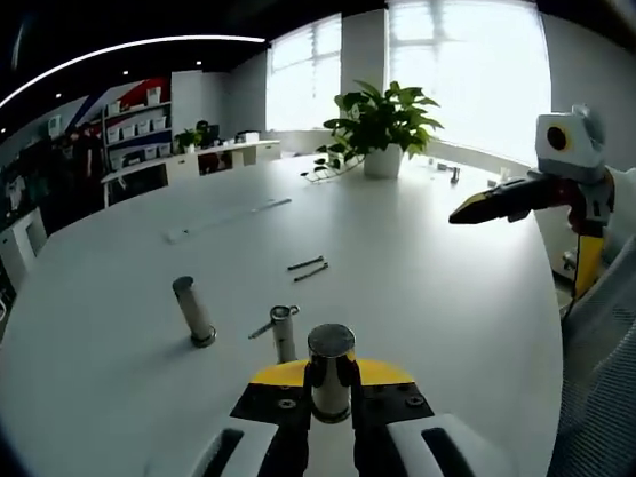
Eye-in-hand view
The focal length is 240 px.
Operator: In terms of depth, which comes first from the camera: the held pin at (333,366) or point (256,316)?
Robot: the held pin at (333,366)
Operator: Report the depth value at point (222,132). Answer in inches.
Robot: 193.2 in
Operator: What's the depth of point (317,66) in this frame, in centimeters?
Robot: 285.9 cm
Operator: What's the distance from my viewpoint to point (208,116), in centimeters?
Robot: 450.9 cm
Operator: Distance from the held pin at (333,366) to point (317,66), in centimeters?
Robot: 375.2 cm
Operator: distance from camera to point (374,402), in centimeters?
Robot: 6.8 cm
